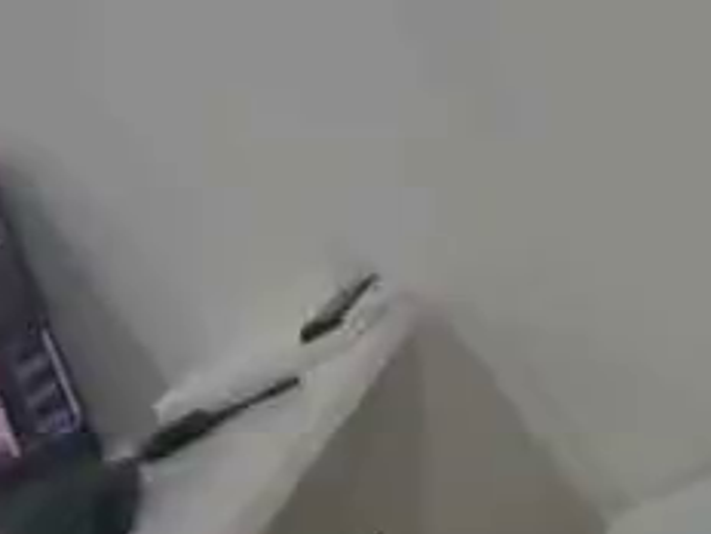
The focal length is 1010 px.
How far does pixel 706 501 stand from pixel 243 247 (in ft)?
1.20

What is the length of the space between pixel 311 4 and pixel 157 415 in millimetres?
293

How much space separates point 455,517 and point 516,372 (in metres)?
0.13

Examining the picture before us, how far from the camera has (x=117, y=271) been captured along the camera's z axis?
78.8 cm

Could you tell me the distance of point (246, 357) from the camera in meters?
0.71

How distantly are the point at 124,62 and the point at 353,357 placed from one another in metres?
0.27

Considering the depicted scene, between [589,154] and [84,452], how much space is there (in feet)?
1.34

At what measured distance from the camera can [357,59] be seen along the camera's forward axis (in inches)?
26.49

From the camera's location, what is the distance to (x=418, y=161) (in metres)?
0.68

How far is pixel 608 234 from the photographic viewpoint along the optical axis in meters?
0.65

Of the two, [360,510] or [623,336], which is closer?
[623,336]

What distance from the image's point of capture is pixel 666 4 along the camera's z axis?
592 millimetres

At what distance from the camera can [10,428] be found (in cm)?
77.6

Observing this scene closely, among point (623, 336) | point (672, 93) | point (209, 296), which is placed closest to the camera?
point (672, 93)

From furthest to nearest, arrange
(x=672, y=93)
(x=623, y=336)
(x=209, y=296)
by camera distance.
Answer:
(x=209, y=296) → (x=623, y=336) → (x=672, y=93)

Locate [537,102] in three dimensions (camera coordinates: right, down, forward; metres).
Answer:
(0.117, -0.104, 0.639)

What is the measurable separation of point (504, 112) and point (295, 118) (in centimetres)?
14.3

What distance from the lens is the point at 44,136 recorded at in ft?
2.54

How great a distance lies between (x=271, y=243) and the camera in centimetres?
73.6

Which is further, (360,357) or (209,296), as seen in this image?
(209,296)

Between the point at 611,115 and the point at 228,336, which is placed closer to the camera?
the point at 611,115

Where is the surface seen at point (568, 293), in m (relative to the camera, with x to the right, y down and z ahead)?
(0.144, 0.018, 0.670)

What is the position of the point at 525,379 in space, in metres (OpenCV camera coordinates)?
(0.121, 0.079, 0.700)
